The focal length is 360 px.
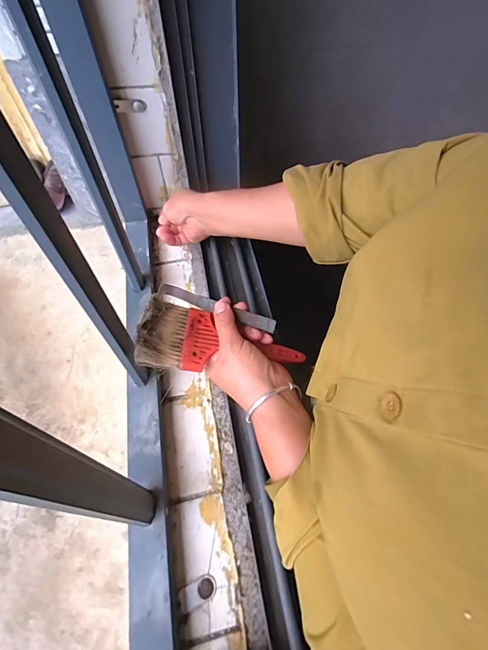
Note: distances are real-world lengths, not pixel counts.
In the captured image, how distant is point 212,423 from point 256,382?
11.4 cm

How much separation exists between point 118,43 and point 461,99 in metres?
1.405

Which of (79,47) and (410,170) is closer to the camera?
(410,170)

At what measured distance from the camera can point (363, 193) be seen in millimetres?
303

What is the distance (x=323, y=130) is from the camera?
1.274 meters

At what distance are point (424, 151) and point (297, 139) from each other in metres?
1.187

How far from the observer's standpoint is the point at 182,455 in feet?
1.408

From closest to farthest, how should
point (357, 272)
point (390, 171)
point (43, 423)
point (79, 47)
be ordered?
point (357, 272) < point (390, 171) < point (79, 47) < point (43, 423)

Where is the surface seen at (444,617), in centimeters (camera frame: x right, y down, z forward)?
(8.3, 11.5, 16.7)

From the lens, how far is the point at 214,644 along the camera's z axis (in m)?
0.364

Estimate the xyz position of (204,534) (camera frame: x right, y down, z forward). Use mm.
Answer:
(-34, 191, 394)

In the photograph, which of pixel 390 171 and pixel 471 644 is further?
pixel 390 171

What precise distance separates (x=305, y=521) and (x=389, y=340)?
15.8 cm

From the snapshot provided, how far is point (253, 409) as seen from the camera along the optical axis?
349mm

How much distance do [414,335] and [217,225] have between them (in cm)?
29.7

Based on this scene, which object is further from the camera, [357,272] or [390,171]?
[390,171]

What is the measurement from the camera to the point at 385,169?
29.4 cm

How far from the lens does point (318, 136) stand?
50.98 inches

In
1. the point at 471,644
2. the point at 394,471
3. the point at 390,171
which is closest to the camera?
the point at 471,644

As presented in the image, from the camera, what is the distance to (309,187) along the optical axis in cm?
33.5

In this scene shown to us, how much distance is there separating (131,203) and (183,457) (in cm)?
35.0

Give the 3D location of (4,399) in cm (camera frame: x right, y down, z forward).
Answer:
(-86.5, 23.9, 146.5)

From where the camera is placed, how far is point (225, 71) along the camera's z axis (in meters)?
0.383
